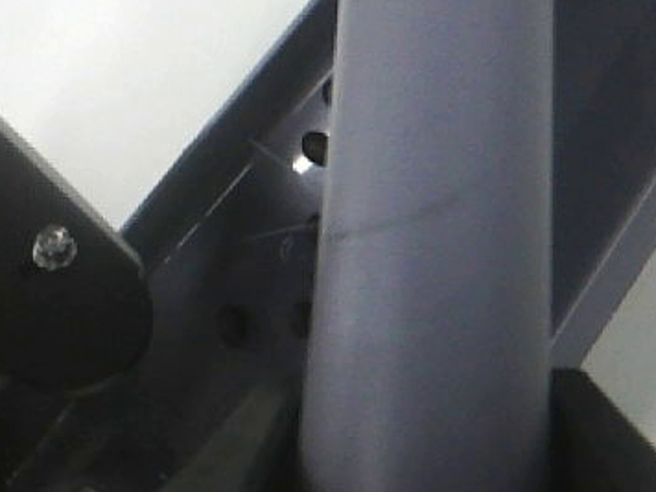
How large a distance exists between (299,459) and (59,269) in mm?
76

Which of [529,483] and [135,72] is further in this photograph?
[135,72]

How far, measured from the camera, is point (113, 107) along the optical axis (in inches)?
11.42

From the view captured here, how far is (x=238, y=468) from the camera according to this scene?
0.093 m

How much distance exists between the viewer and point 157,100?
0.284 metres

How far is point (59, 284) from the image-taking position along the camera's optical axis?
16.6 centimetres

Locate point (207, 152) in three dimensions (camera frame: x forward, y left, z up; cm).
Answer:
(22.9, 2.9, 2.3)

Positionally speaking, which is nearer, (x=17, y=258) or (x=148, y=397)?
(x=17, y=258)

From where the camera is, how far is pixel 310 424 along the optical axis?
104mm

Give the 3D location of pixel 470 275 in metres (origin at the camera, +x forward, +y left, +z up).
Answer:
(0.100, -0.016, -0.003)

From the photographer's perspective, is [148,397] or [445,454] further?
[148,397]

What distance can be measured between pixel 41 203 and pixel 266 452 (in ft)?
0.279

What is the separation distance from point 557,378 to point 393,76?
0.042 m

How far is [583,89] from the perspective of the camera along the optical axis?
218 millimetres

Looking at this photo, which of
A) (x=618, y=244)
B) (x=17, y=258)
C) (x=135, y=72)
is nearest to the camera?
(x=17, y=258)

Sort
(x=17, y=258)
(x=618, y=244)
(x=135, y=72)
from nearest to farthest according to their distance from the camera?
(x=17, y=258) < (x=618, y=244) < (x=135, y=72)

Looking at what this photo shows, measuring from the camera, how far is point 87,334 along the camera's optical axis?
168 millimetres

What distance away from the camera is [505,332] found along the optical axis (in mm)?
100

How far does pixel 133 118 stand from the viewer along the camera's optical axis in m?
0.287

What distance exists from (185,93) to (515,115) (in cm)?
19.1

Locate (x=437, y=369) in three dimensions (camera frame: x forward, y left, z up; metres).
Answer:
(0.098, -0.012, -0.013)
